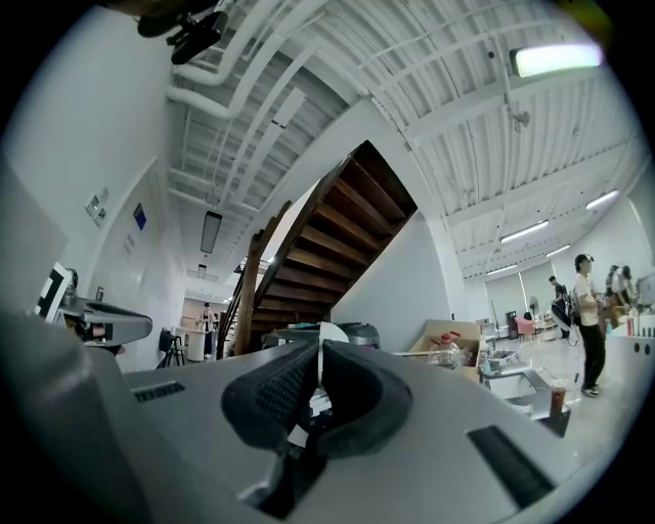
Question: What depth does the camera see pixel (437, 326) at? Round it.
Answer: approximately 1.4 m

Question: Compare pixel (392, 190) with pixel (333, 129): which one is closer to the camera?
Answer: pixel (333, 129)

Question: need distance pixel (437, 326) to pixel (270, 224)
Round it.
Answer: approximately 2.2 m

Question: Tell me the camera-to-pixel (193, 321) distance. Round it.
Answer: approximately 3.6 m

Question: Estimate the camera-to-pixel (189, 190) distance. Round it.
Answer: approximately 1.3 m

